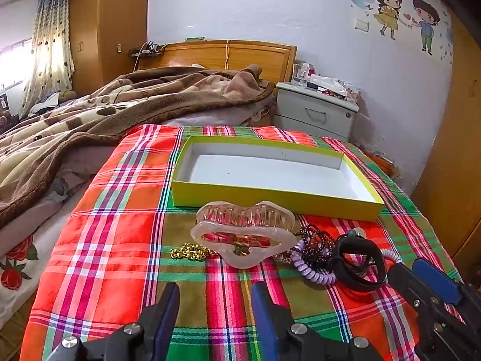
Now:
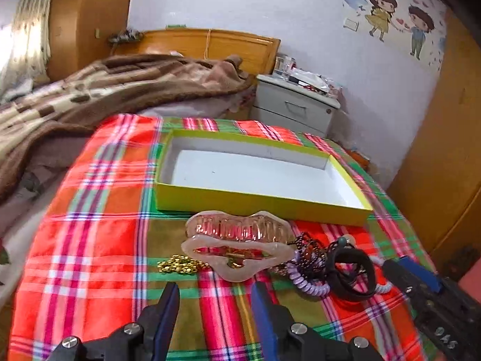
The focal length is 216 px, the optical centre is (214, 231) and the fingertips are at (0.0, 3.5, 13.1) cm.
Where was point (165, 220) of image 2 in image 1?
[180, 214]
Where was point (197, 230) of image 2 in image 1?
[204, 217]
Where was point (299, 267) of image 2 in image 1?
[303, 255]
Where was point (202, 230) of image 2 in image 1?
[208, 217]
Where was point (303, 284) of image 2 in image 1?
[307, 272]
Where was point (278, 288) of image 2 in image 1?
[283, 277]
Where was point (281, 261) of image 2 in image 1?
[285, 248]
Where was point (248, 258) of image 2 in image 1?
[253, 246]
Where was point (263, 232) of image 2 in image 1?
[264, 219]
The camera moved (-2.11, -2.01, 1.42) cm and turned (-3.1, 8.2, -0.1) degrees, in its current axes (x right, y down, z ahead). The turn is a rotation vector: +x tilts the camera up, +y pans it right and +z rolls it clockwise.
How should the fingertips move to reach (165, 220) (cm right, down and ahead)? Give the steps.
In image 1: (180, 214)
Lens distortion: small
Corrected for the turn = (180, 214) rotated by (3.1, -8.2, 0.1) degrees = (147, 201)
Disparity in y = 201 - 220 = -19 px
Pixels from centre = 201 - 231 = -30 px
Depth = (focal length · move down - pixels from centre · move ahead) / disparity = (216 · (-2.01) - (-30) · 1.42) / (-19) = (-434.16 - (-42.6)) / (-19) = -391.56 / (-19) = 20.6 cm
Right of the camera = (x - centre x) · depth / focal length = (165 - 214) · 20.6 / 216 = -4.7 cm
Down from the camera = (y - centre y) · depth / focal length = (220 - 231) · 20.6 / 216 = -1.0 cm
From the fingertips = (right, down, depth) - fingertips = (-4.7, -1.0, 20.6) - (0.0, 3.5, 13.1) = (-4.7, -4.5, 7.5) cm
If I closed now, would that point be between the fingertips? no
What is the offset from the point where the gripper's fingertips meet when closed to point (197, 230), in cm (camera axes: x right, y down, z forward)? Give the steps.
In image 1: (204, 217)
Lens distortion: small
Corrected for the turn = (204, 217) rotated by (3.1, -8.2, 0.1) degrees = (172, 205)
Disparity in x = 172 - 197 = -25 px
Pixels from centre = 172 - 214 = -42 px
Depth = (focal length · move right - pixels from centre · move ahead) / disparity = (216 · (-2.11) - (-42) · 1.42) / (-25) = (-455.76 - (-59.64)) / (-25) = -396.12 / (-25) = 15.8 cm
Right of the camera = (x - centre x) · depth / focal length = (197 - 214) · 15.8 / 216 = -1.2 cm
Down from the camera = (y - centre y) · depth / focal length = (230 - 231) · 15.8 / 216 = -0.1 cm
From the fingertips = (right, down, depth) - fingertips = (-1.2, -0.1, 15.8) - (0.0, 3.5, 13.1) = (-1.2, -3.6, 2.7) cm
If I closed now, would that point be between the fingertips? no
